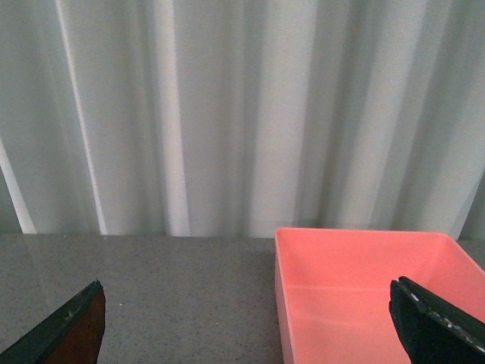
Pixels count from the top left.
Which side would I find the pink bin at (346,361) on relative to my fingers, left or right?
right
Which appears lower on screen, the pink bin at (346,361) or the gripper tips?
the pink bin at (346,361)
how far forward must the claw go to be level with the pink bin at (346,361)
around 19.6 centimetres
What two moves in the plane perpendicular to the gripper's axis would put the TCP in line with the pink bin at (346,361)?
15.8 centimetres to the right / 30.2 centimetres down
